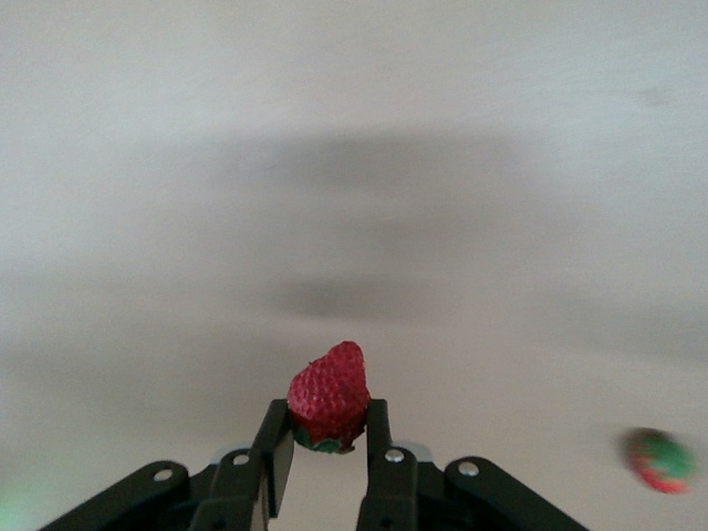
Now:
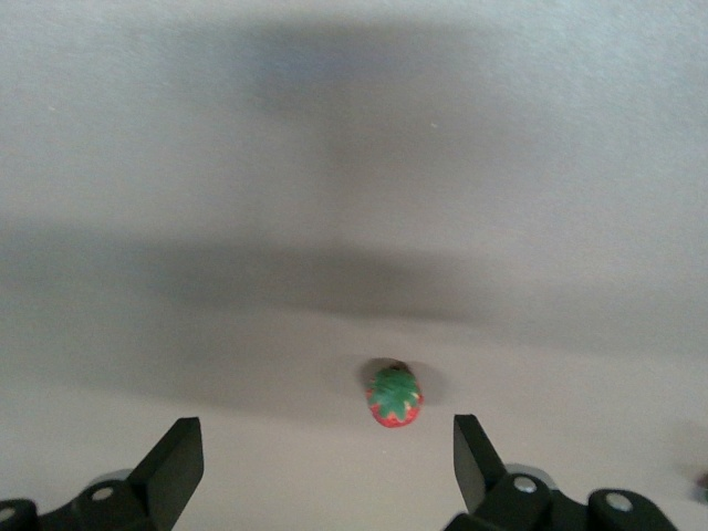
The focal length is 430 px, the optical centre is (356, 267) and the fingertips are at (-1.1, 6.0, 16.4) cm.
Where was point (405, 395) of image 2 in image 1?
[682, 463]
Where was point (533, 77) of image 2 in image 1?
out of view
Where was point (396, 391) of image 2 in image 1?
[672, 457]
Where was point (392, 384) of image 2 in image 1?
[666, 451]
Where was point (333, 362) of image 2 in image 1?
[589, 433]
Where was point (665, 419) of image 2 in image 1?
out of view
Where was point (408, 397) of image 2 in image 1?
[685, 465]
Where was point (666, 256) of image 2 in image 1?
out of view
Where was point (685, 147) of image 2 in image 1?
out of view
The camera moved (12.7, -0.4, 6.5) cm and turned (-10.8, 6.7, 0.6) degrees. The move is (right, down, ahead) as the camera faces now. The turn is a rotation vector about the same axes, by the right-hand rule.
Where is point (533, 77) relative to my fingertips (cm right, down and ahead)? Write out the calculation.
In image 1: out of view, so can't triangulate
Estimated depth ≈ 17.1 cm
Right of the camera = (x - centre x) × depth / focal length = (533 - 356) × 17.1 / 430 = 7.0 cm
Down from the camera = (y - centre y) × depth / focal length = (77 - 267) × 17.1 / 430 = -7.6 cm
Offset = (right, down, depth) - fingertips = (7.0, -7.6, 17.1) - (-1.1, 6.0, 16.4) = (8.1, -13.6, 0.7) cm
Would closing now pinch that exact spot? no
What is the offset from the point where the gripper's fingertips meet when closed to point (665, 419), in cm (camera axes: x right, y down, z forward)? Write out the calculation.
In image 1: out of view, so can't triangulate
Estimated depth ≈ 23.2 cm
Right of the camera ≈ 16.9 cm
Down from the camera ≈ 8.4 cm
Offset = (right, down, depth) - fingertips = (16.9, 8.4, 23.2) - (-1.1, 6.0, 16.4) = (18.0, 2.4, 6.8) cm
Would closing now pinch that exact spot? no
